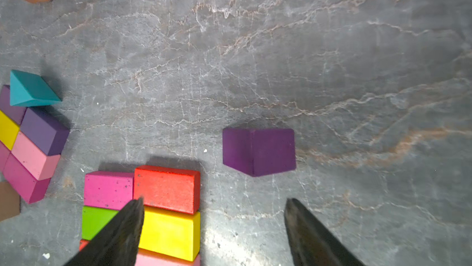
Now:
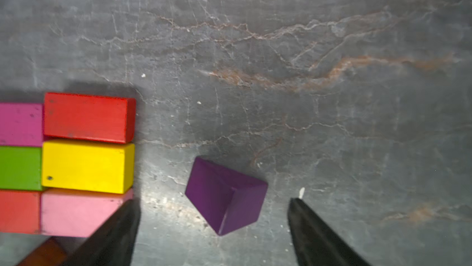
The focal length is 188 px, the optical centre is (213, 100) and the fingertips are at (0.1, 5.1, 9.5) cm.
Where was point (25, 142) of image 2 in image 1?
[121, 208]
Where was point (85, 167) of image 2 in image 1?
[163, 233]
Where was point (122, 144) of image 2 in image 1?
[191, 215]
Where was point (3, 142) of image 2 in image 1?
[107, 207]
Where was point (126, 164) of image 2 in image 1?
[195, 234]
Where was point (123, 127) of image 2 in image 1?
[191, 199]
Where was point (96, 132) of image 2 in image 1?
[171, 203]
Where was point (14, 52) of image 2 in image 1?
[114, 133]
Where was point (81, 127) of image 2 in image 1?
[160, 198]
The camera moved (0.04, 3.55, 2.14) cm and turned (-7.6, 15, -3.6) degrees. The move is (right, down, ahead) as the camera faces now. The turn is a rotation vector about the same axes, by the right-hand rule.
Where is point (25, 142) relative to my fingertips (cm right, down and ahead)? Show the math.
Match in image 1: (121, 208)
Lens distortion: small, but non-square pixels can throw off triangulation
Estimated depth ≈ 13.4 cm
Right of the camera ≈ -13.5 cm
Down from the camera ≈ 2.8 cm
Offset = (right, down, depth) - fingertips = (-13.5, 2.8, 13.4) - (0.1, 5.1, 9.5) = (-13.6, -2.3, 3.9) cm
Between the fingers? no
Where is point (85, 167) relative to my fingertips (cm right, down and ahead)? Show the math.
Match in image 1: (163, 233)
Lens distortion: small, but non-square pixels can throw off triangulation
Estimated depth ≈ 13.2 cm
Right of the camera ≈ -9.0 cm
Down from the camera ≈ 4.3 cm
Offset = (right, down, depth) - fingertips = (-9.0, 4.3, 13.2) - (0.1, 5.1, 9.5) = (-9.1, -0.8, 3.7) cm
Between the fingers? no
